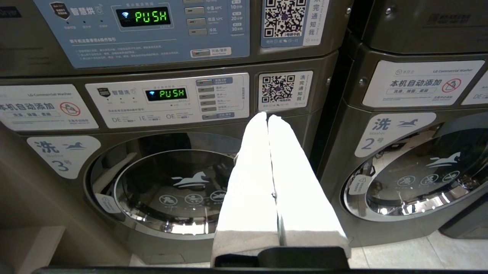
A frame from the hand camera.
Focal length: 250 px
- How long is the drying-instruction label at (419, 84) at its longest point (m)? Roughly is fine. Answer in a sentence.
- The length of the drying-instruction label at (419, 84) is about 0.19 metres.
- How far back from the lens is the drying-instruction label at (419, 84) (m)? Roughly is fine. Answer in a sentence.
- Looking through the camera, the drying-instruction label at (419, 84) is about 0.48 metres away.
